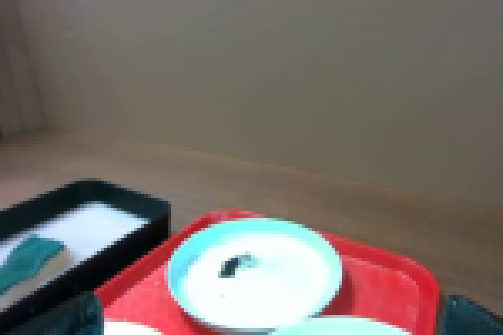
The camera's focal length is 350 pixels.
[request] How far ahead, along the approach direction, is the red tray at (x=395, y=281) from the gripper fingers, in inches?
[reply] 9.3
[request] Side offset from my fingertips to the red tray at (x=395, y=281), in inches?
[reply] right 5.3
